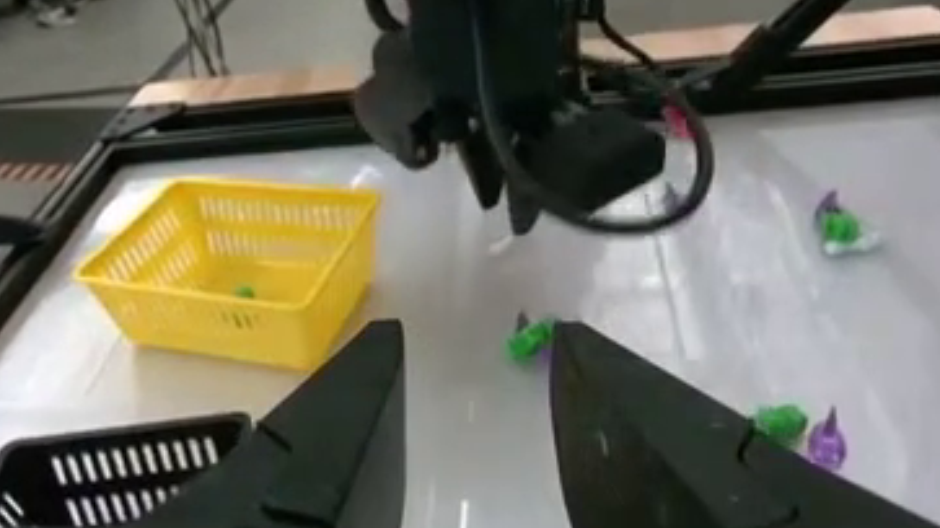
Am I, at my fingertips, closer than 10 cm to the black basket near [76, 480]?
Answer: no
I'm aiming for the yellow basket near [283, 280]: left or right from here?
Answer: left
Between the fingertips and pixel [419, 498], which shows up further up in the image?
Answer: the fingertips
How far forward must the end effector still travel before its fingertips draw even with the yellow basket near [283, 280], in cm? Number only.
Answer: 38.8
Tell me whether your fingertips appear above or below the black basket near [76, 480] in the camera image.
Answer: above
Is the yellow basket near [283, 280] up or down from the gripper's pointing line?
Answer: down
